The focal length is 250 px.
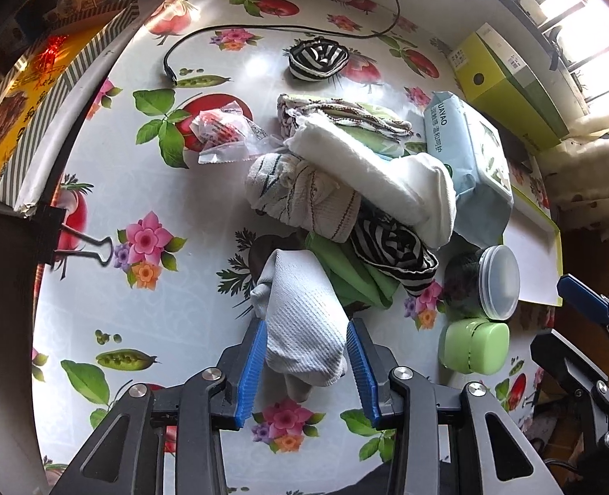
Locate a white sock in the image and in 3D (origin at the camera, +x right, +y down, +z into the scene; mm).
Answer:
(372, 178), at (41, -42, 146)

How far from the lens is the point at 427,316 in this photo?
217mm

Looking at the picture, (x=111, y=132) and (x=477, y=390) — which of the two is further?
(x=111, y=132)

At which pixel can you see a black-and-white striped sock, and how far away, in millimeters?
(397,252), 169 millimeters

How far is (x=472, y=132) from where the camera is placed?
0.641ft

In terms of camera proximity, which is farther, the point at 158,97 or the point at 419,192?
the point at 158,97

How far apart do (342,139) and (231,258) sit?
0.366 feet

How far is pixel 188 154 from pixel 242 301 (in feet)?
0.411

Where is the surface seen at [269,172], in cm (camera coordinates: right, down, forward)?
(-2.2, -4.9, 15.8)

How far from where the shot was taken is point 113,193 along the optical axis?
0.524 ft

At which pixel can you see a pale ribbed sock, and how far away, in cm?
(302,318), 14.0 cm

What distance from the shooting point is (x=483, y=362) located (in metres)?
0.160

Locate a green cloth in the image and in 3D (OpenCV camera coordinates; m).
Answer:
(347, 273), at (0.031, 0.018, 0.177)

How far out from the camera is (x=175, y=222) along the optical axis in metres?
0.172

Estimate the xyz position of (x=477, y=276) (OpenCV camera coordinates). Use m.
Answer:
(0.152, 0.023, 0.184)

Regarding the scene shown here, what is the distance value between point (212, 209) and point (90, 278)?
0.384 feet

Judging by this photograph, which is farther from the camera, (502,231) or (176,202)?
(502,231)

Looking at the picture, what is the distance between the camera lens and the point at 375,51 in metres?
0.271

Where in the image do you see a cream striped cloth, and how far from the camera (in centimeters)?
[302, 195], 15.6 centimeters

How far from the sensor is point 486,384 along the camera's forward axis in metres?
0.232

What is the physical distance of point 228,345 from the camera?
0.553 feet

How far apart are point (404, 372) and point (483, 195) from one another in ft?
0.664
